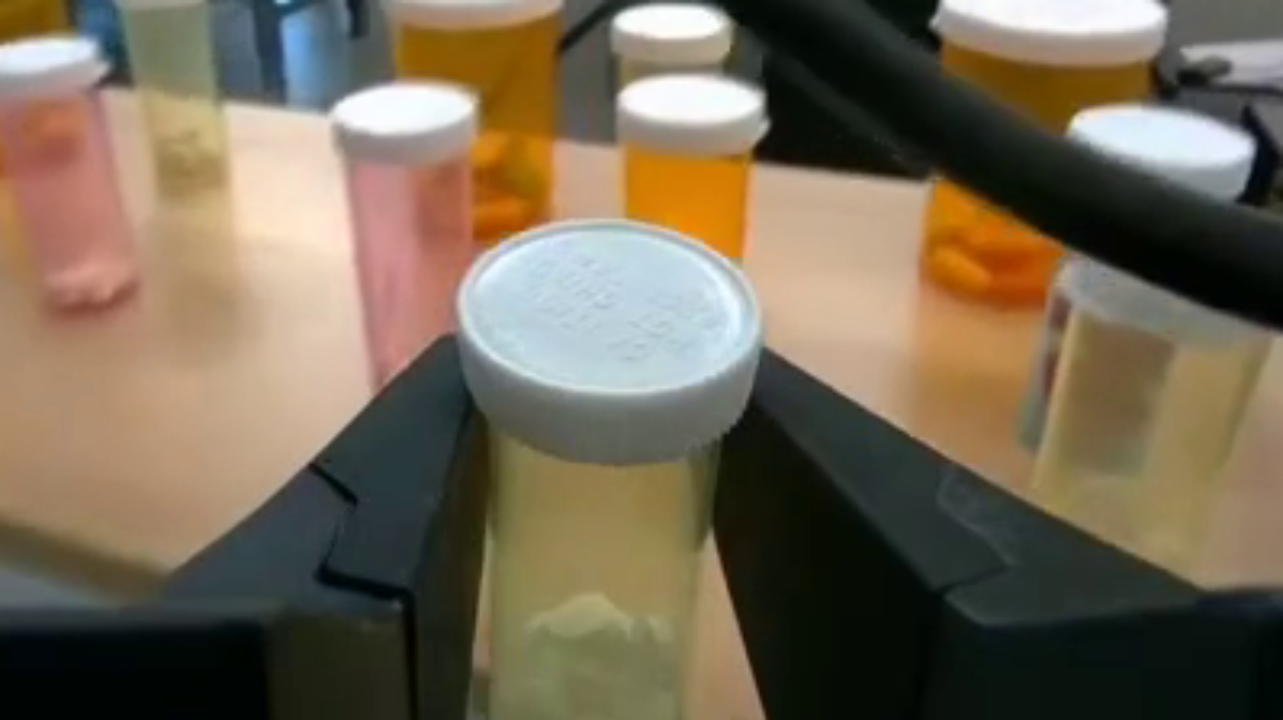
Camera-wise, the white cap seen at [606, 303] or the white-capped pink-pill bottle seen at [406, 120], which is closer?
The white cap
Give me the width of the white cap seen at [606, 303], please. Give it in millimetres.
26 mm
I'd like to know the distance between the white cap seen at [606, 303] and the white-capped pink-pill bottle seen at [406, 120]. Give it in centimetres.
10.0 cm
